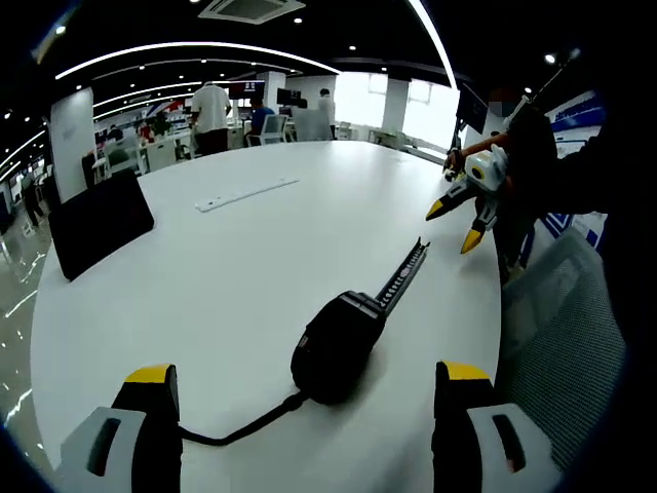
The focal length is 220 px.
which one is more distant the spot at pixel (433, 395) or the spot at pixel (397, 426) The spot at pixel (433, 395)
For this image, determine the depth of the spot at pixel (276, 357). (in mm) Around 198 mm
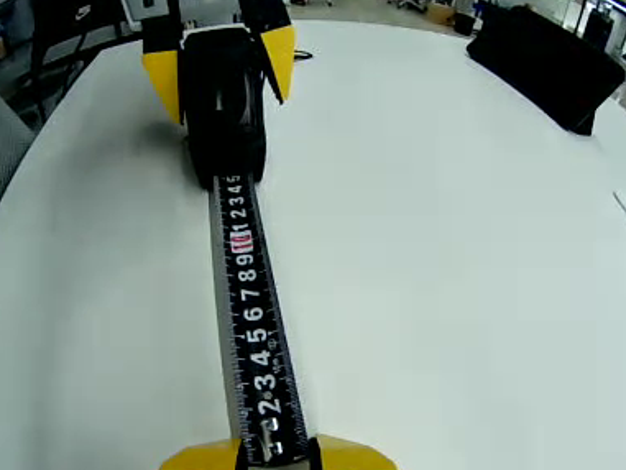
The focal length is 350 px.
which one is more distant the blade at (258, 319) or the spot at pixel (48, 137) The spot at pixel (48, 137)
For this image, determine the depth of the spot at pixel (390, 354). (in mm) Around 146 mm
